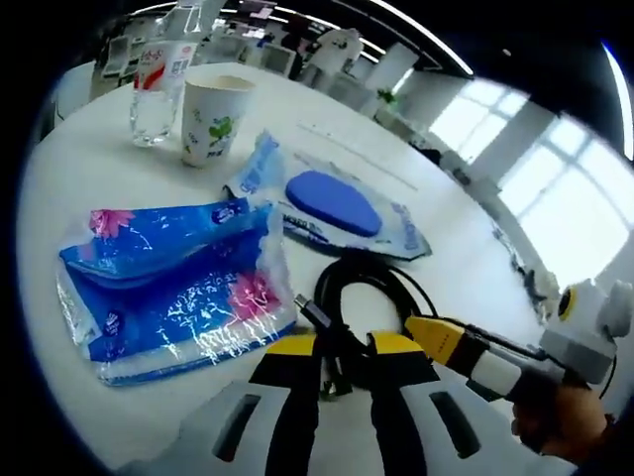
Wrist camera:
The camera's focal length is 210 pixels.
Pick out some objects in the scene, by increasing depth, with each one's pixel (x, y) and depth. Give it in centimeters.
white paper cup: [214, 108], 11.6 cm
blue tissue packet: [300, 182], 20.0 cm
blue oval object: [323, 196], 20.6 cm

